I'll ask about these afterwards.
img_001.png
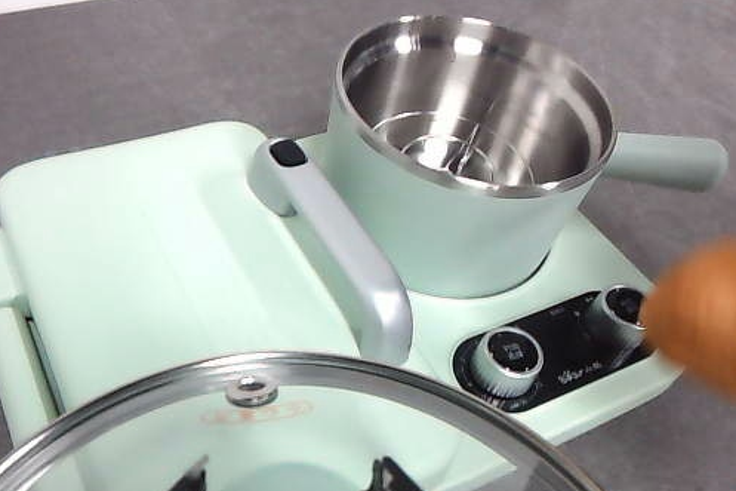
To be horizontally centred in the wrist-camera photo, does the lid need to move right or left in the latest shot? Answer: right
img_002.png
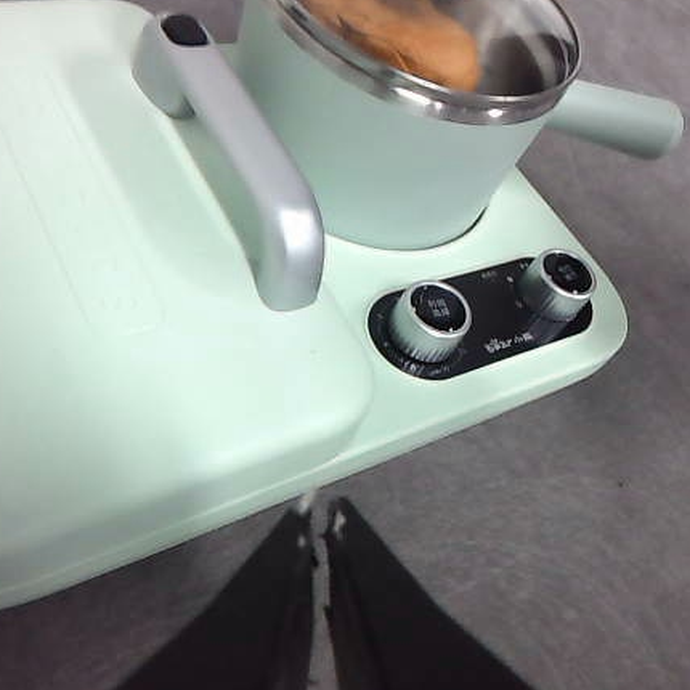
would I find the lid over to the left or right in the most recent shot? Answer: right
